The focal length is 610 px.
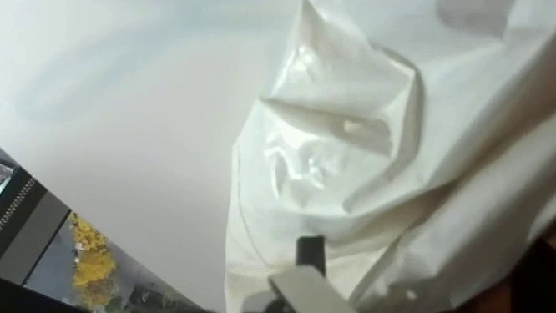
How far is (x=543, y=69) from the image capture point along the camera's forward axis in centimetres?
11.1

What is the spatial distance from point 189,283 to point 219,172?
10.9 centimetres

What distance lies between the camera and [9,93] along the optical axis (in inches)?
9.59

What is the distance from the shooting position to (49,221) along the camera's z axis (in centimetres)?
111.3

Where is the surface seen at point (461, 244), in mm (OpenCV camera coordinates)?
(38, 18, 125)

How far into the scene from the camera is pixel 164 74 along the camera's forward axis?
21.0 cm

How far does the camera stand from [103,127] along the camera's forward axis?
0.24 metres

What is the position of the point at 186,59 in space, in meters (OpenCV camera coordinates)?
(-0.029, -0.031, 0.201)

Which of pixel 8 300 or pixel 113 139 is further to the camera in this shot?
pixel 8 300

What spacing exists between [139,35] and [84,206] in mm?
125

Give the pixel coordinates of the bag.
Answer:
[349, 136]

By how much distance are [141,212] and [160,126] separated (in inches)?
2.67

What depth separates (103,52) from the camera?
0.21 meters

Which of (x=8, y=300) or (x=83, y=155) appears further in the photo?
(x=8, y=300)

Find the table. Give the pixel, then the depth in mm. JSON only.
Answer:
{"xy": [132, 61], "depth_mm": 209}

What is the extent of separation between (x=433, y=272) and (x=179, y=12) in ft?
0.36

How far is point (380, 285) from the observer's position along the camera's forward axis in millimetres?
136

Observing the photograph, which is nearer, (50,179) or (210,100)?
(210,100)

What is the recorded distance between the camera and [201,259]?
303 mm
